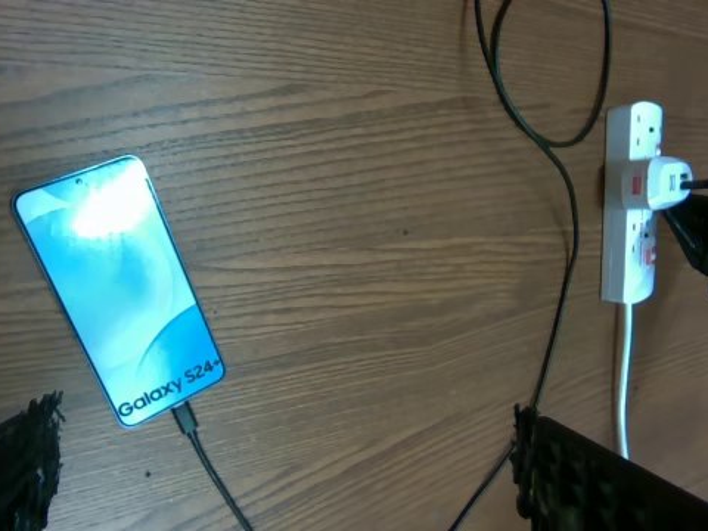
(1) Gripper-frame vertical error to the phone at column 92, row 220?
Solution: down: 0.027 m
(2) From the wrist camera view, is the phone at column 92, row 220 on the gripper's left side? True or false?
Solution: true
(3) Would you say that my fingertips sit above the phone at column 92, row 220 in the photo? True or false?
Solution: false
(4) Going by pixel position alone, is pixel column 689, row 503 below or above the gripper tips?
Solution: below
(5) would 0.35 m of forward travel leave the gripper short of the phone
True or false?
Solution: false
